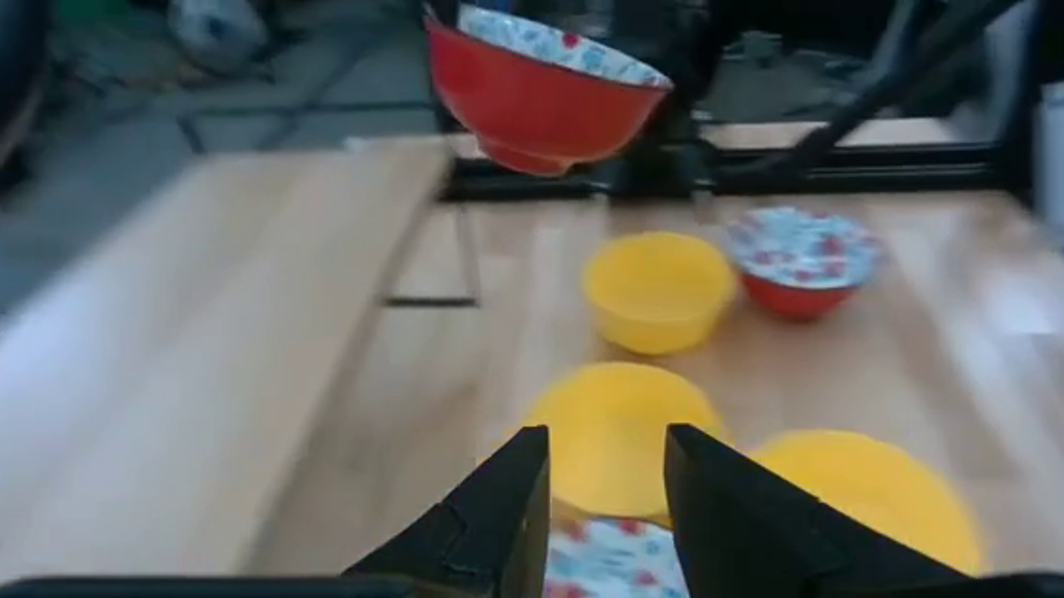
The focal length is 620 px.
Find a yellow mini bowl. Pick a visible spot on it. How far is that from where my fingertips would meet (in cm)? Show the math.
Where the fingertips would meet: pixel (613, 456), depth ≈ 11.0 cm
Yellow mini bowl: pixel (659, 277), depth ≈ 53.7 cm
Forward = object depth − fingertip depth = 53.7 − 11.0 = 42.7 cm
Right of the fingertips ≈ 8.0 cm
Down from the fingertips ≈ -8.1 cm
Total distance = √(forward² + right² + down²) = √(42.7² + 8.0² + (-8.1)²) = 44.2 cm
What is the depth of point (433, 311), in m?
0.550
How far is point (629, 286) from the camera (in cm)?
53.7
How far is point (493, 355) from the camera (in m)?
0.501
